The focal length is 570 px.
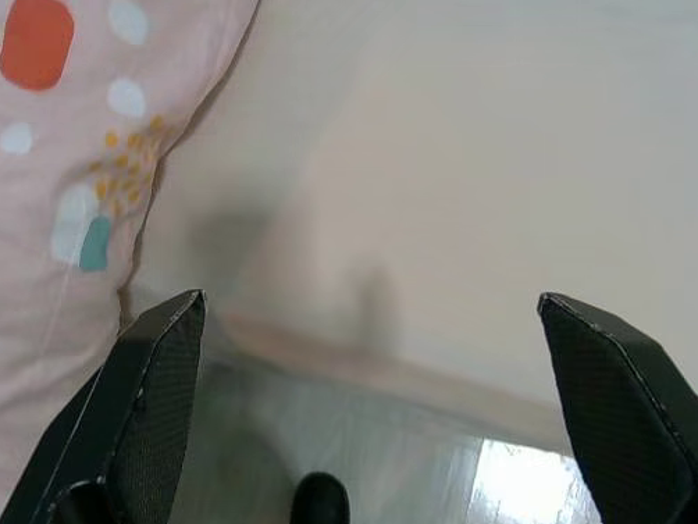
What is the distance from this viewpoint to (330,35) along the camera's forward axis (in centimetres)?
32.9

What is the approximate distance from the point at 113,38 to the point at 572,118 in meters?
0.235

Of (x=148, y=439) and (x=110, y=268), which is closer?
(x=148, y=439)

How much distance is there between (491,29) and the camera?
1.048 feet

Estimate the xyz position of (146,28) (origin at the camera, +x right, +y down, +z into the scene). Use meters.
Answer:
(-0.096, -0.111, 0.259)

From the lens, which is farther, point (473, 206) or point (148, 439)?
point (473, 206)

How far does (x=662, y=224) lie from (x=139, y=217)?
0.276 meters

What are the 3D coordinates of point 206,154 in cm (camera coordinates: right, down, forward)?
(-8.3, -6.3, 32.4)

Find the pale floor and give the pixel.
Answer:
[440, 496]

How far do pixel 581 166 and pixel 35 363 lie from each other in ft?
0.944

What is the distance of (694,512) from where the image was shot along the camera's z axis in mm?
70

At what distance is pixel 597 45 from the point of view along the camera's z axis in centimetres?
31.2

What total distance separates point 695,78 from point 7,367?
0.371m

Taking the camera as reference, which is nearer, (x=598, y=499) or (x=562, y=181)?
(x=598, y=499)

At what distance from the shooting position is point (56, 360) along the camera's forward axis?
26.6 centimetres

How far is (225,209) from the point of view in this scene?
1.042 feet

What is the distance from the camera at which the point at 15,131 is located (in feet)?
0.750

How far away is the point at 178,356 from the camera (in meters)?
0.092
